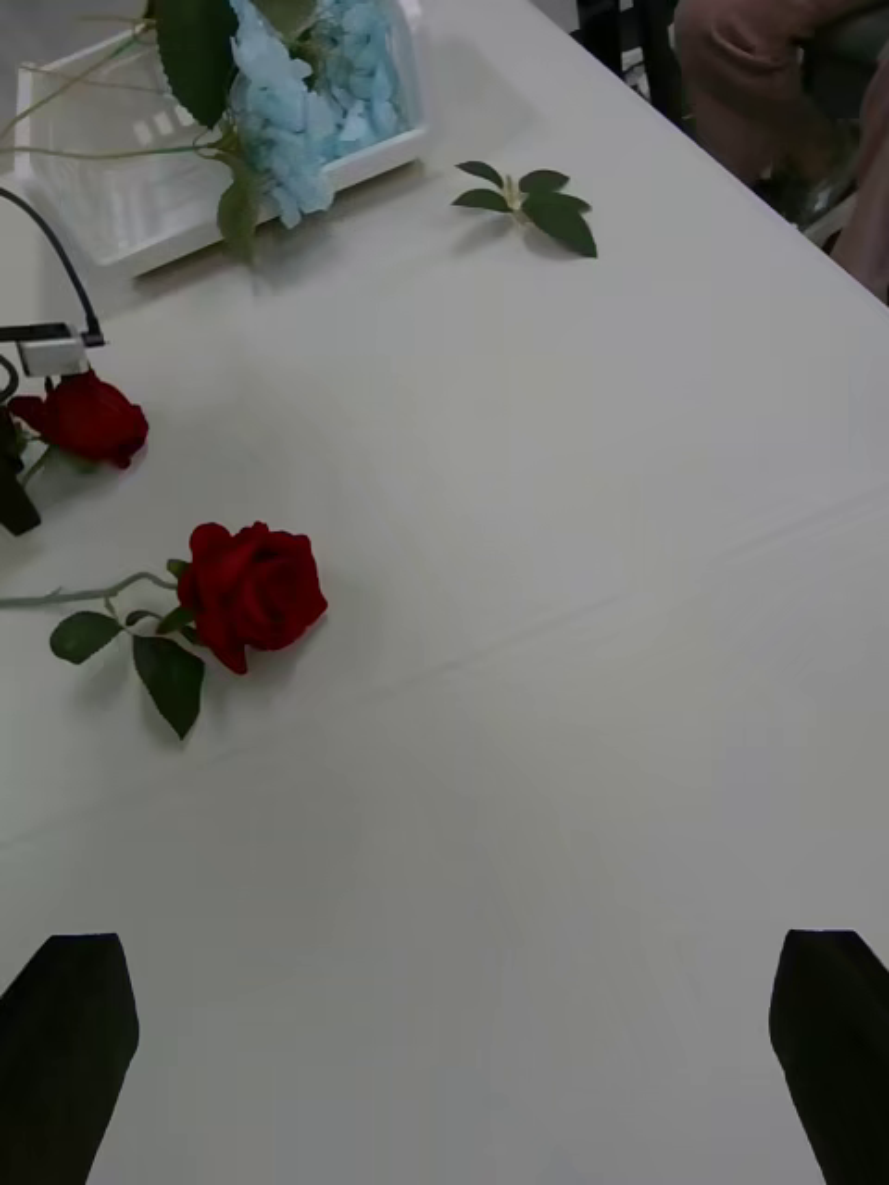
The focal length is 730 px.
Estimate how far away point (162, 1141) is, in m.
0.321
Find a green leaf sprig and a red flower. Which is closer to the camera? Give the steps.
Green leaf sprig: pixel (541, 199), depth ≈ 60.8 cm
Red flower: pixel (258, 586), depth ≈ 40.1 cm
Compare the depths: 40.1 < 60.8
Closer: red flower
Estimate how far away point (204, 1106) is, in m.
0.325
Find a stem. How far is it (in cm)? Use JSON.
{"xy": [112, 589], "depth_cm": 49.8}
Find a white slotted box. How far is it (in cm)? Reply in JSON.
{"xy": [134, 215], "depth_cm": 75.2}
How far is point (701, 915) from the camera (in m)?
0.319
